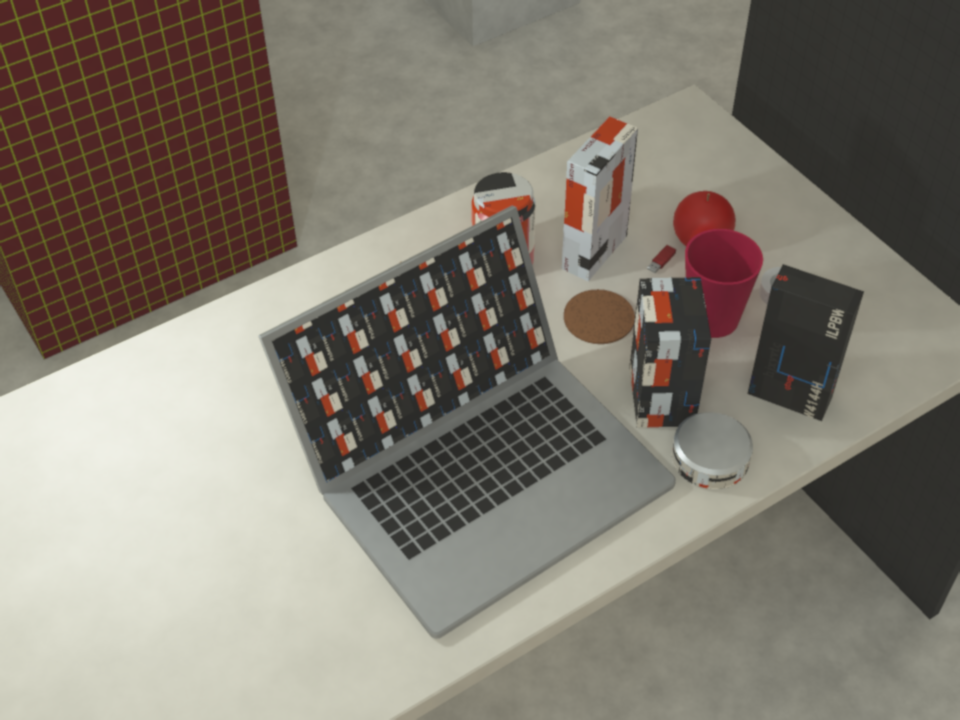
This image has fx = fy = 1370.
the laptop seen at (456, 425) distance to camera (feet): 5.0
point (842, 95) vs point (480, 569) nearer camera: point (480, 569)
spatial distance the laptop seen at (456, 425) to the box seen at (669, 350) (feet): 0.8
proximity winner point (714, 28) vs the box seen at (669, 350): box seen at (669, 350)
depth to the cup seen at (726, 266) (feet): 5.3
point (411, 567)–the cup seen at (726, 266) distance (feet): 1.7
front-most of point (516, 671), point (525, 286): point (525, 286)
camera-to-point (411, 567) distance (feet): 4.6
